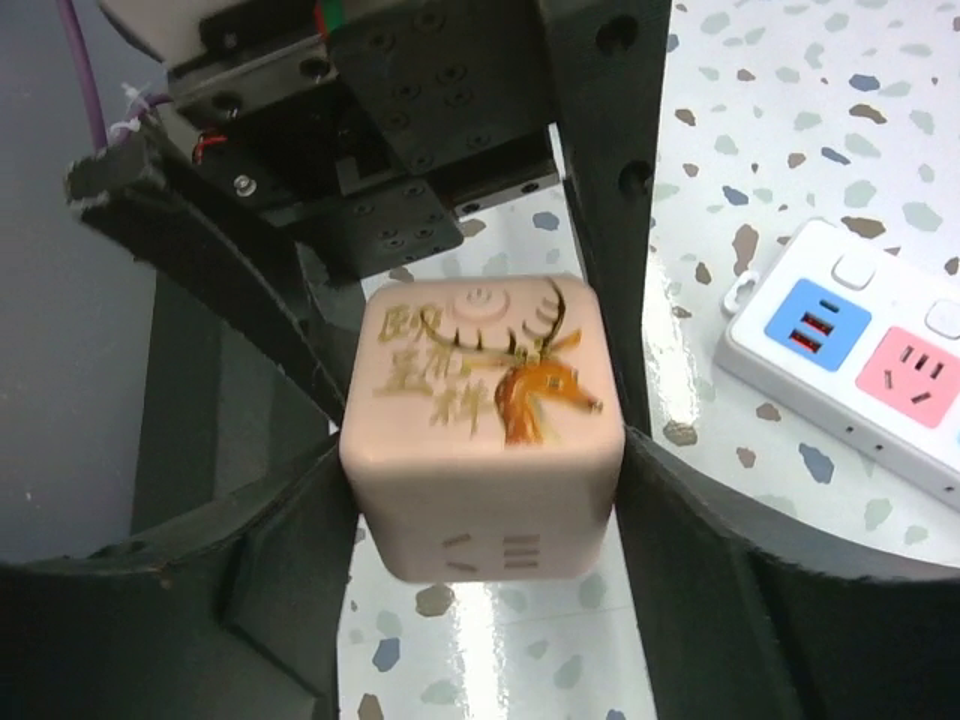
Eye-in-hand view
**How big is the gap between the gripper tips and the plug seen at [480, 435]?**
1.4 inches

